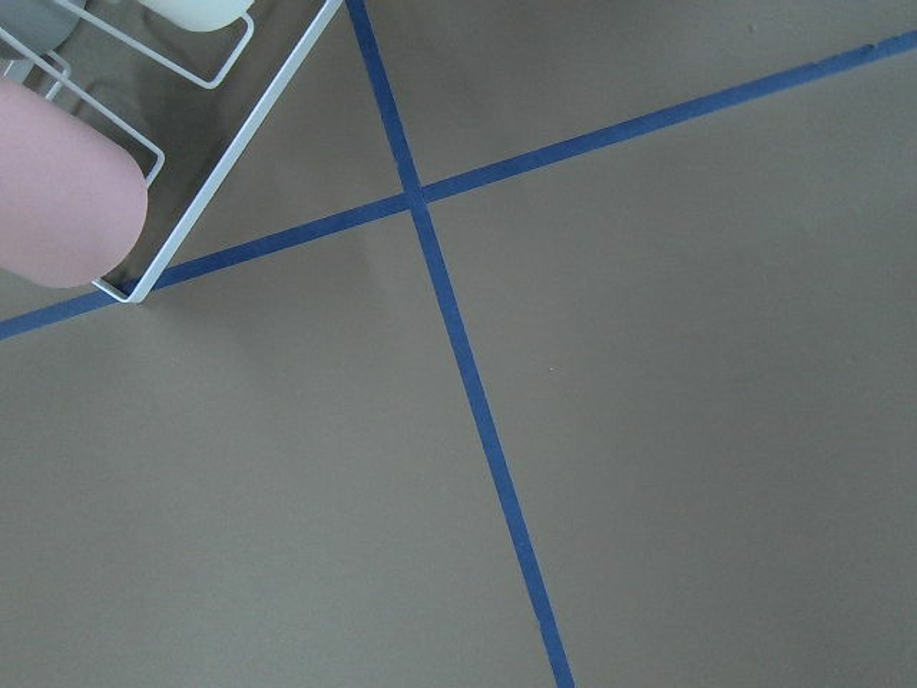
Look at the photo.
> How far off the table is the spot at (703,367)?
0.0 centimeters
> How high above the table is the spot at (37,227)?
10.1 centimeters
